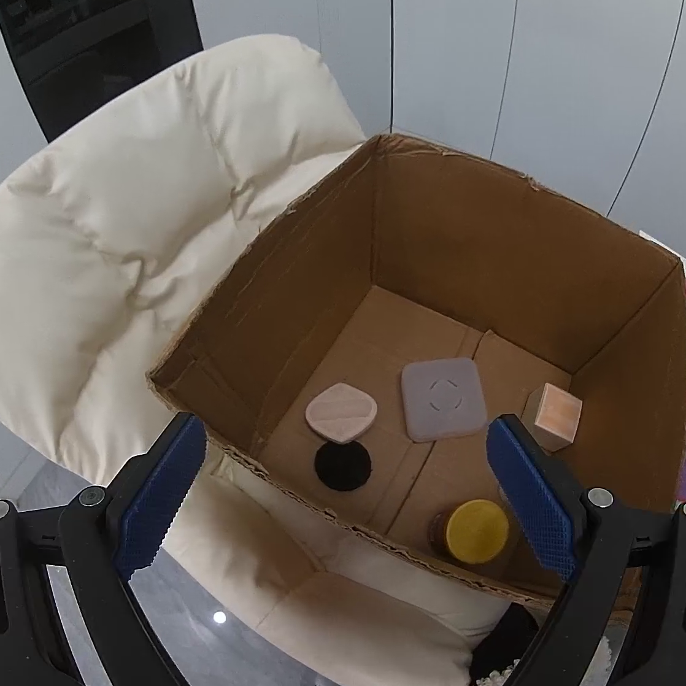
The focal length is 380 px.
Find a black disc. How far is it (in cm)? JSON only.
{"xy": [343, 465], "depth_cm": 34.7}
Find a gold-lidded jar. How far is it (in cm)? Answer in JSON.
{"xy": [477, 529], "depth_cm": 26.1}
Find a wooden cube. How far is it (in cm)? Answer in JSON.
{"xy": [556, 414], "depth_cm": 32.9}
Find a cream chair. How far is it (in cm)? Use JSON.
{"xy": [133, 244], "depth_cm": 30.2}
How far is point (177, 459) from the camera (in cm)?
8.9
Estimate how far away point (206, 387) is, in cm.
24.4
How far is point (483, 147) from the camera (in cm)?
119.3
